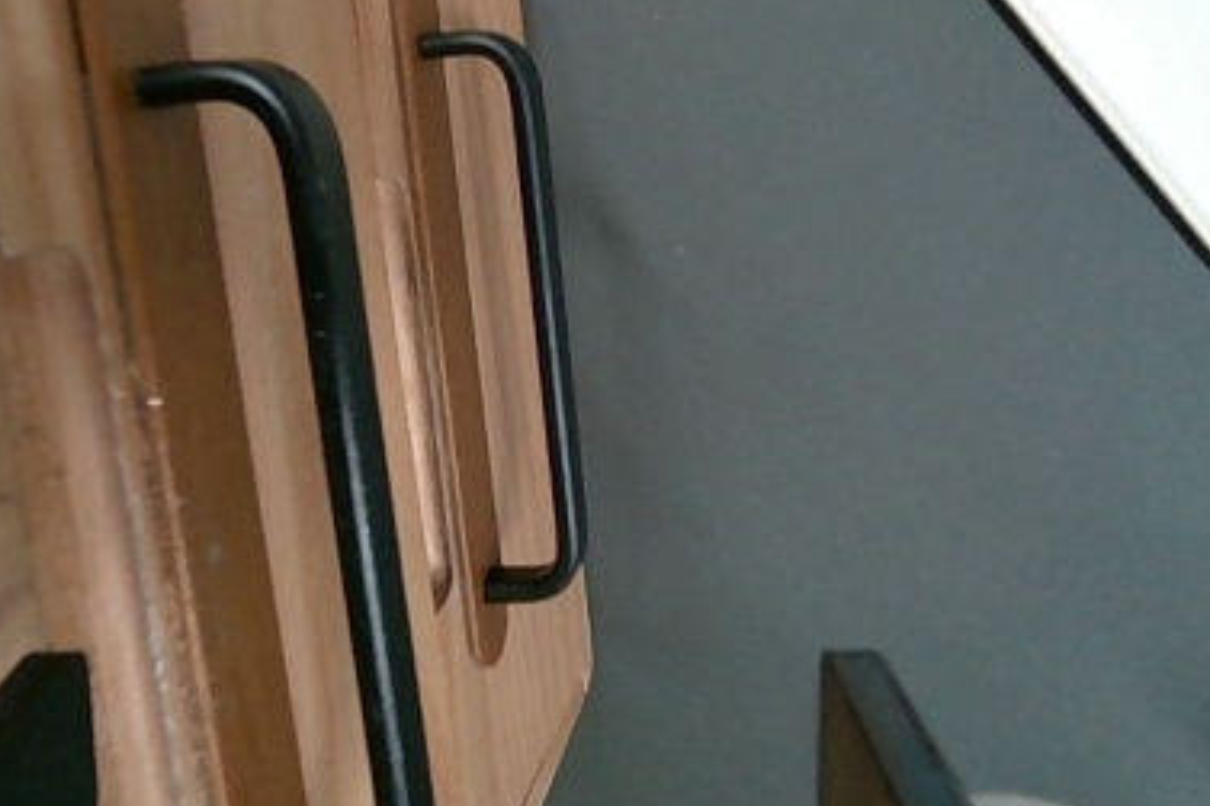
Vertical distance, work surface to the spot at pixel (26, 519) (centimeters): 32.3
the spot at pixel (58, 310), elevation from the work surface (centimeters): 30.7
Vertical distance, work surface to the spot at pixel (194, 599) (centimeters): 29.2
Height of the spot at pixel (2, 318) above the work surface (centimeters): 32.0
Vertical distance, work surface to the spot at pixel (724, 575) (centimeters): 0.0
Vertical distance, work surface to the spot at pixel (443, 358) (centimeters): 14.7
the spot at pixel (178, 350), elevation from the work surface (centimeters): 28.3
